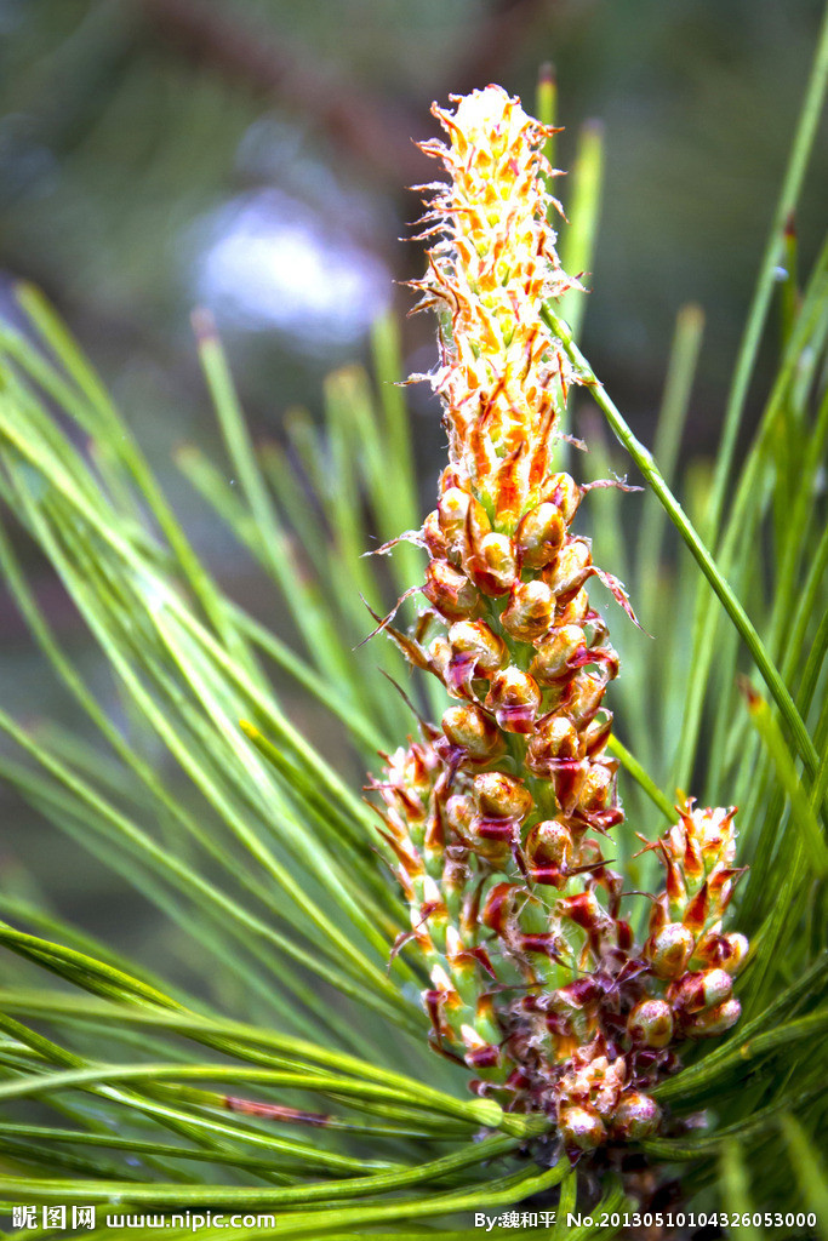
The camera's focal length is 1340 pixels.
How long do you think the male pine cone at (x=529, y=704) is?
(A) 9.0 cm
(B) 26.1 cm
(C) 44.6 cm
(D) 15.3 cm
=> A
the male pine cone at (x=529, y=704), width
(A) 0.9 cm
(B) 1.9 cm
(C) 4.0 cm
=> B
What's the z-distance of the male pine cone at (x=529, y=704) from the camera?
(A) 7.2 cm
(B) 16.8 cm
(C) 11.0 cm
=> C
